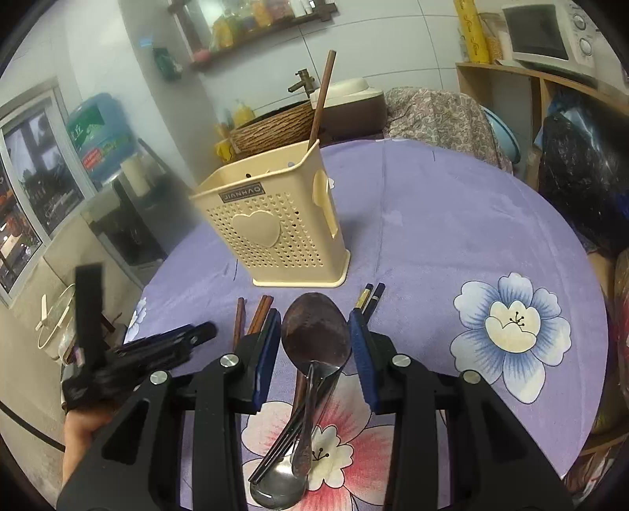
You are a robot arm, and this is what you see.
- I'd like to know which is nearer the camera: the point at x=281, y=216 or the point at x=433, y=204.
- The closer one is the point at x=281, y=216.
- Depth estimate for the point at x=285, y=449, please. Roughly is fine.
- Maybe 15 centimeters.
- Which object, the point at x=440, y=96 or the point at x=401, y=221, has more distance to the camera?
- The more distant is the point at x=440, y=96.
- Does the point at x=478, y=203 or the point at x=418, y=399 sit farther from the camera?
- The point at x=478, y=203.
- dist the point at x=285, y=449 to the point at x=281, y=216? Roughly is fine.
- Around 21 centimeters, point to point.
